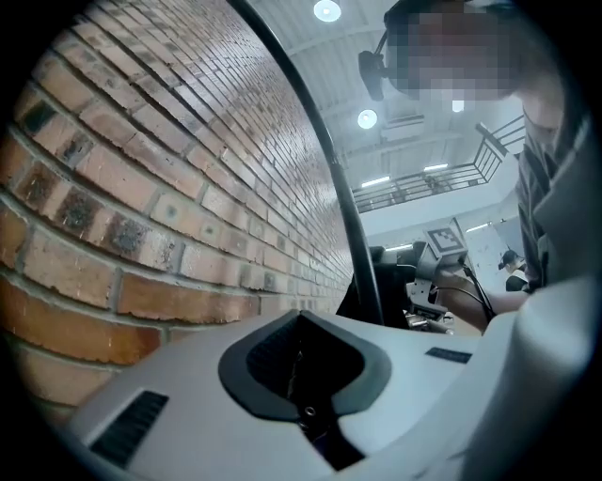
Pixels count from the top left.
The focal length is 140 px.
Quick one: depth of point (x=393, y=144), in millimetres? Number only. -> 3951
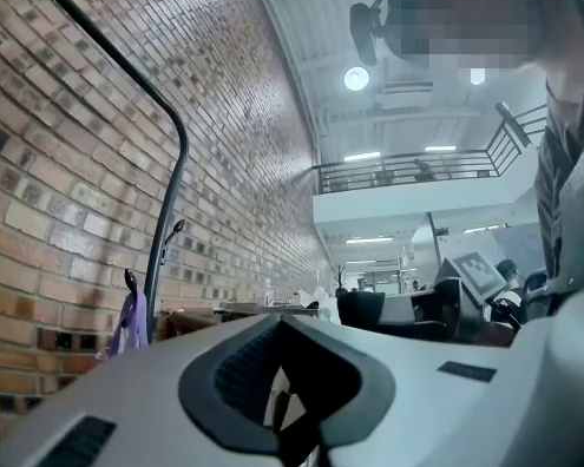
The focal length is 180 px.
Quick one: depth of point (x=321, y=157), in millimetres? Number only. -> 5238
